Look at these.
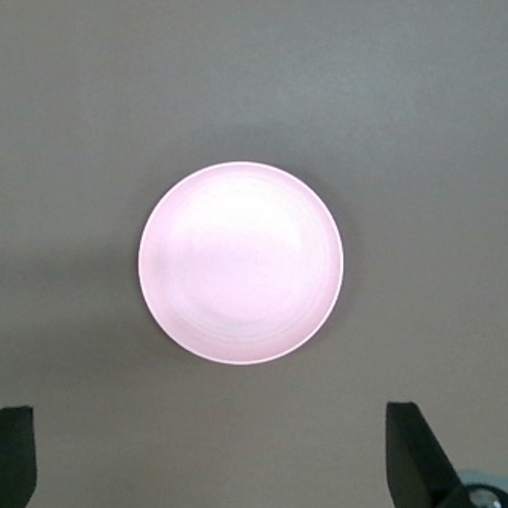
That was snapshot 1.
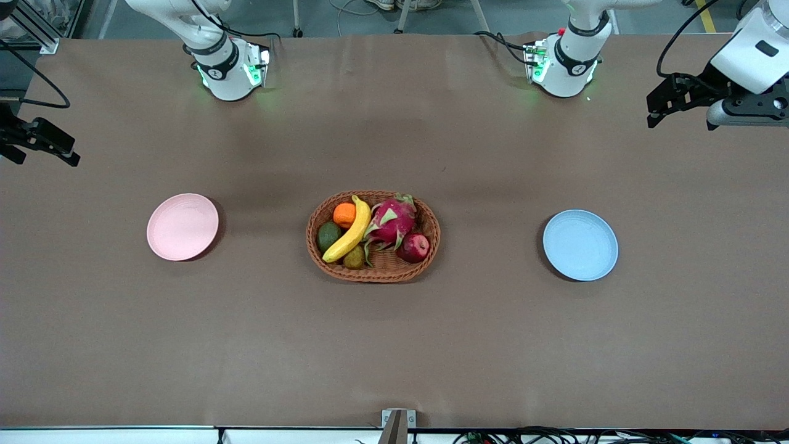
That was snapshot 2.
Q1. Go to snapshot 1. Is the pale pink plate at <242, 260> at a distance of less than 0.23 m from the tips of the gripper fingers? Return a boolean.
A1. False

